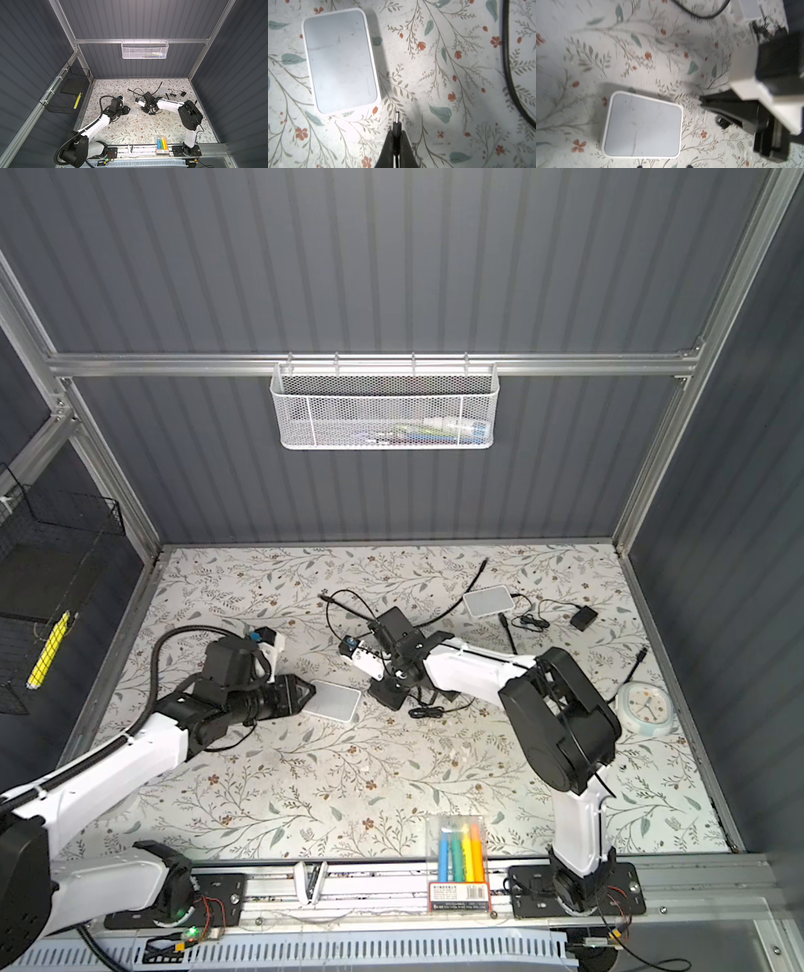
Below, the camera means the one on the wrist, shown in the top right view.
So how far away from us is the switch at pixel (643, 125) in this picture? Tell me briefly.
Close to 16.8 centimetres.
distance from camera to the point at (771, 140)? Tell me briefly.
It's about 16.8 centimetres away.
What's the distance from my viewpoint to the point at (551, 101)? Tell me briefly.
Looks like 14.0 centimetres.
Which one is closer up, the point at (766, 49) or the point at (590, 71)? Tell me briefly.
The closer one is the point at (766, 49).
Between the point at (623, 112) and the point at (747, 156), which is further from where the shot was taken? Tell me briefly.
The point at (747, 156) is further.
